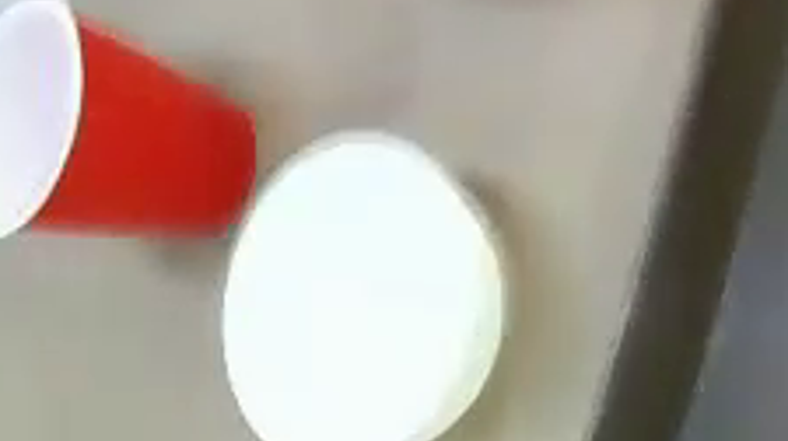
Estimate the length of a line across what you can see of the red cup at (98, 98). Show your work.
True size ≈ 8.1 cm
Endpoints: (98, 26), (98, 229)
Size in pixels = 229 - 26 = 203 px
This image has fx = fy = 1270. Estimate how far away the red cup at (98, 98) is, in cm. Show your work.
Depth = focal length · true size / size in pixels = 1270 · 8.1 / 203 = 50.7 cm
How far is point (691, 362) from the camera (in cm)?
37.5
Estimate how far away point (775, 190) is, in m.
0.36
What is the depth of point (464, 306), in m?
0.41
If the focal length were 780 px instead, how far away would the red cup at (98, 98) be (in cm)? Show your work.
Depth = focal length · true size / size in pixels = 780 · 8.1 / 203 = 31.1 cm
